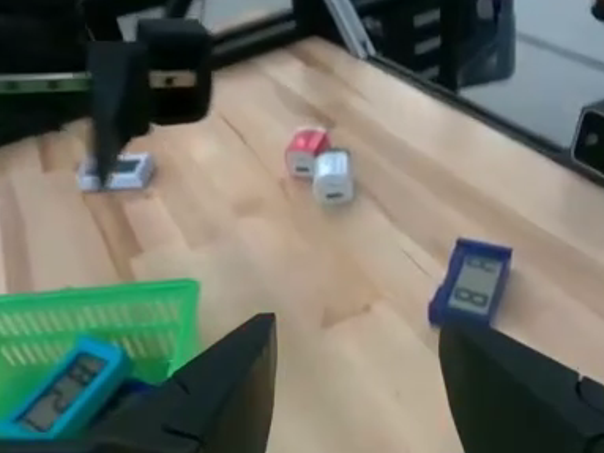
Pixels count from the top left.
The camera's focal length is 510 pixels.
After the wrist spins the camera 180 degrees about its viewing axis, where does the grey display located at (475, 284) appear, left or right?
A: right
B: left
B
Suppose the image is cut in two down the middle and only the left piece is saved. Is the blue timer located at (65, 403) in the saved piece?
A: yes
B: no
A
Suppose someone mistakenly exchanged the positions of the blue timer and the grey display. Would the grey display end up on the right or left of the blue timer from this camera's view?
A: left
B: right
A
